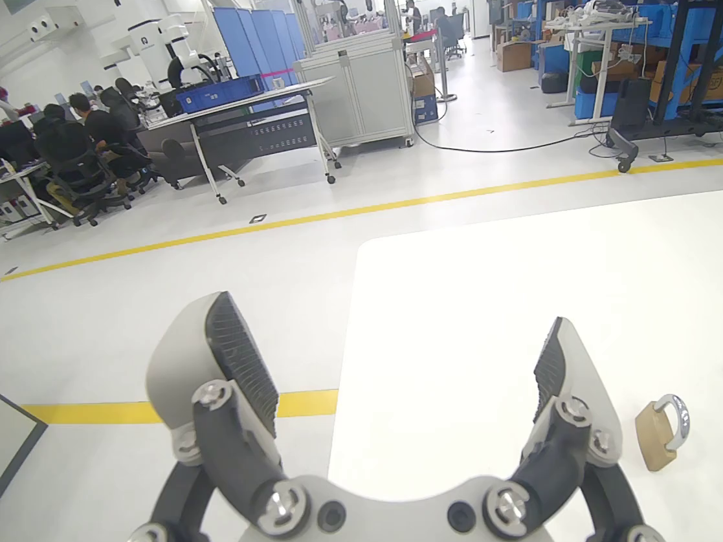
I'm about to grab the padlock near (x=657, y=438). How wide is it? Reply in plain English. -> The padlock near (x=657, y=438) measures 4.2 cm across.
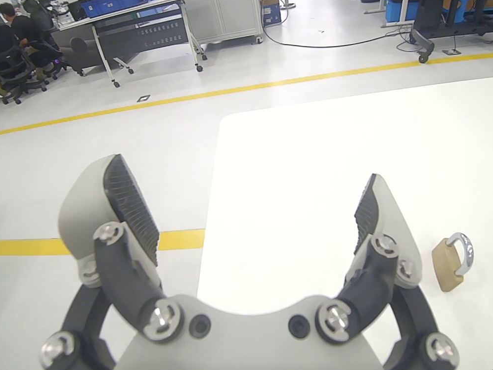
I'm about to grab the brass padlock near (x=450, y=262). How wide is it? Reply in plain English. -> The brass padlock near (x=450, y=262) measures 4.1 cm across.
